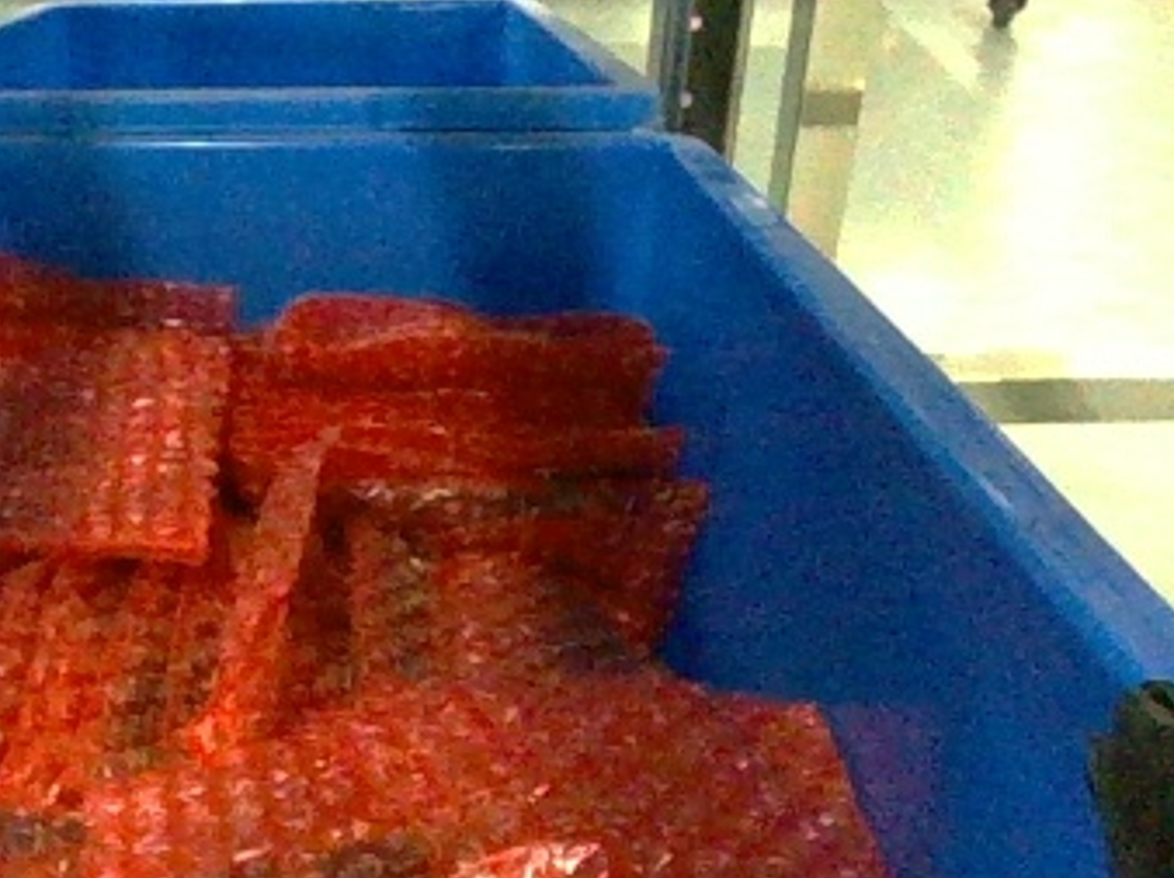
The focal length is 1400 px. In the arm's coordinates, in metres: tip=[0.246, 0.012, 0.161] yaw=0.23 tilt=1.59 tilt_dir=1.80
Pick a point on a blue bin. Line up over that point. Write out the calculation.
Blue bin: pixel (894, 556)
Where the gripper would land: below the picture
Error right in the picture ≈ 0.090 m
Error up in the picture ≈ 0.160 m
Picture right, in the arm's axes = (cos(yaw), sin(yaw)) = (cos(0.23), sin(0.23)) = (0.974, 0.228)
Picture up, in the arm's axes = (-sin(yaw), cos(yaw)) = (-0.228, 0.974)
Move = error right · picture right + error up · picture up = 0.090 · (0.974, 0.228) + 0.160 · (-0.228, 0.974) = (0.051, 0.176) m
Target = tip + move = (0.246, 0.012) + (0.051, 0.176) = (0.297, 0.188) m
Distance to move = √(0.051² + 0.176²) = 0.183 m
Lined up to begin with (within 0.02 m)? 0.183 ≥ 0.02, so no
